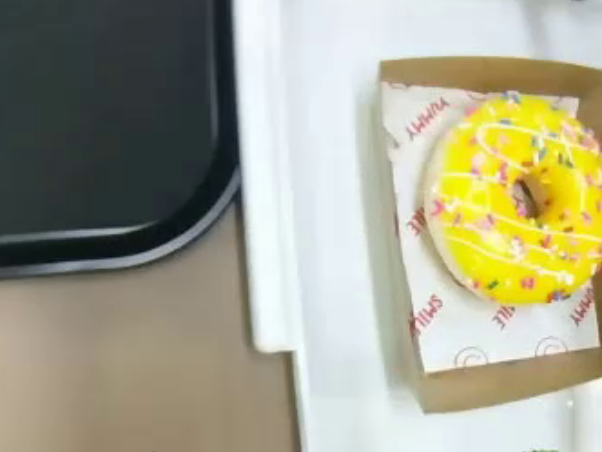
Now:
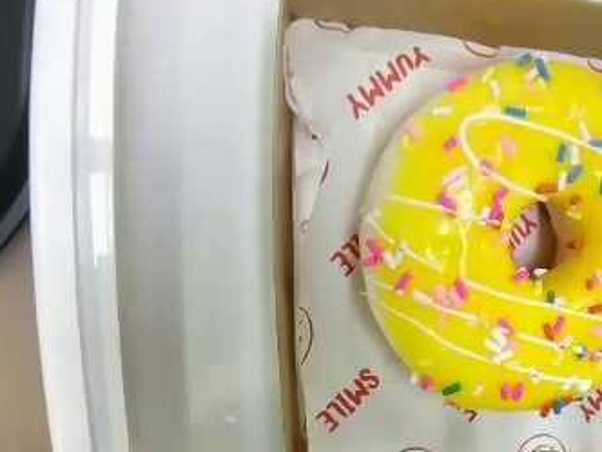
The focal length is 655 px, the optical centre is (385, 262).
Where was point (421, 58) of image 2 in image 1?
[444, 104]
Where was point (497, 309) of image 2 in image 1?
[512, 231]
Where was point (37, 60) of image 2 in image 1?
[242, 105]
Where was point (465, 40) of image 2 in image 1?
[468, 91]
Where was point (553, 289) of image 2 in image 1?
[541, 221]
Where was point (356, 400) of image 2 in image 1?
[430, 315]
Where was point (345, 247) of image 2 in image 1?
[413, 218]
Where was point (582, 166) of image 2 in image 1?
[546, 148]
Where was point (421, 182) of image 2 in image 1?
[460, 163]
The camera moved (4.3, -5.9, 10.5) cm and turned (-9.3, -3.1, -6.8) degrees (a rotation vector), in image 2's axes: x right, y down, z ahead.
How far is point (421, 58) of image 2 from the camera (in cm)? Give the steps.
In image 1: (444, 104)
Lens distortion: small
Corrected for the turn = (444, 104) rotated by (9.3, 3.1, 6.8) degrees = (510, -5)
Parallax in x = 510 - 421 = 89 px
Pixels from centre = 510 - 385 = 125 px
Depth = (focal length × move right - pixels from centre × move ahead) / parallax = (655 × 4.3 - 125 × 10.5) / 89 = (2816.5 - 1312.5) / 89 = 1504 / 89 = 16.9 cm
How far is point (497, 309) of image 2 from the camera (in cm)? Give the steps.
In image 1: (512, 231)
Lens distortion: small
Corrected for the turn = (512, 231) rotated by (9.3, 3.1, 6.8) degrees = (561, 140)
Parallax in y = 140 - 309 = -169 px
Pixels from centre = 140 - 262 = -122 px
Depth = (focal length × move down - pixels from centre × move ahead) / parallax = (655 × (-5.9) - (-122) × 10.5) / (-169) = (-3864.5 - (-1281)) / (-169) = -2583.5 / (-169) = 15.3 cm
